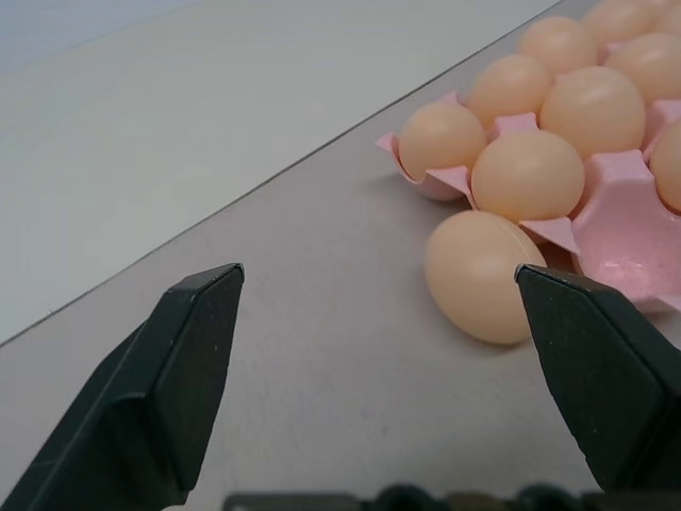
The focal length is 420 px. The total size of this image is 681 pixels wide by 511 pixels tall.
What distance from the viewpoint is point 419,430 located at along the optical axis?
13.2 centimetres

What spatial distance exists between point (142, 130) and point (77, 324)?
173mm

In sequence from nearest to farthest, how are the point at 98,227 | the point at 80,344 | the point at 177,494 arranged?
the point at 177,494 < the point at 80,344 < the point at 98,227

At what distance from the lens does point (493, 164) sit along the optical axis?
0.499 ft

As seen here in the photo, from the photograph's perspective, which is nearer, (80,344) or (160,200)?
(80,344)

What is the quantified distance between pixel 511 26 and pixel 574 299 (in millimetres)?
347

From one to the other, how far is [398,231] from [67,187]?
21.1 cm

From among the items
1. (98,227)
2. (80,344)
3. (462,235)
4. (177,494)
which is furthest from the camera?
(98,227)

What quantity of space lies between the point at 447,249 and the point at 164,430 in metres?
0.11

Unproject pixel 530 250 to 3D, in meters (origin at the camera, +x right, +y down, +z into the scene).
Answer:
(0.064, -0.002, 0.141)

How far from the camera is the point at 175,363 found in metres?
0.07

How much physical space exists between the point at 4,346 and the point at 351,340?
0.15m

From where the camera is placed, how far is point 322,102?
29.5 centimetres

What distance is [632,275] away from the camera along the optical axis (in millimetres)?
151

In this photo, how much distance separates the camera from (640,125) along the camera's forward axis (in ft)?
0.55

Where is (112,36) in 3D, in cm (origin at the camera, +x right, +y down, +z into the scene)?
(-26.4, -25.4, 47.8)

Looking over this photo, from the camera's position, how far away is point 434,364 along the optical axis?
147 mm

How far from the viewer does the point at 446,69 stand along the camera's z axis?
30.6 centimetres

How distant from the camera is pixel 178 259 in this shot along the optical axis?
0.20 metres

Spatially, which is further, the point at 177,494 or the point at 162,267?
the point at 162,267

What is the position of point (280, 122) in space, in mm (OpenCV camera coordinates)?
(-41, -90, 282)

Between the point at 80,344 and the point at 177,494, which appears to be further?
the point at 80,344

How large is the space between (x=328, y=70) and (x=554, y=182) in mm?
235
